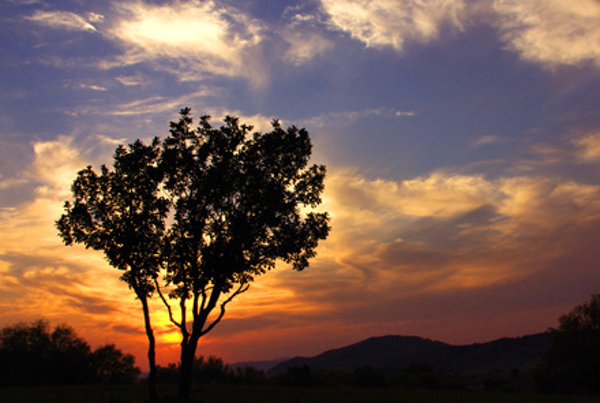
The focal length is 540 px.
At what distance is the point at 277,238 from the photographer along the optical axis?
3555 centimetres

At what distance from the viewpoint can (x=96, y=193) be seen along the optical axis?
35.2 metres

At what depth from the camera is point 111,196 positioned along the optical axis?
115ft

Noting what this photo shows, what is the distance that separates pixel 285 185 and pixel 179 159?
22.1 feet

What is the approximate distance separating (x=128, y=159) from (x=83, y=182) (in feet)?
10.6

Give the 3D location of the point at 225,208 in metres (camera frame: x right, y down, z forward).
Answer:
(-4.63, 0.41, 34.74)

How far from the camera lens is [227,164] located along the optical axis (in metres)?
34.2

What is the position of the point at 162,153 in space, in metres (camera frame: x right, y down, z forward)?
(-8.42, -2.98, 34.51)

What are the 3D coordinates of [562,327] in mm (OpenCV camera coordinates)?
(38028, 18245, 76188)

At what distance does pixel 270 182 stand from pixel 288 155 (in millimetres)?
2133

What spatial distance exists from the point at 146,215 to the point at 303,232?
9787 mm

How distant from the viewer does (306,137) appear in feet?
116

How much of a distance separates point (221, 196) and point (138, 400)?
15.4m

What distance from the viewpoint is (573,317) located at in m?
76.1

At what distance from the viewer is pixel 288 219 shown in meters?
35.7

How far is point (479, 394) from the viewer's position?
44.6 metres

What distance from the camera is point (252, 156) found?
114ft

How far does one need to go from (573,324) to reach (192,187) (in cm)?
6464
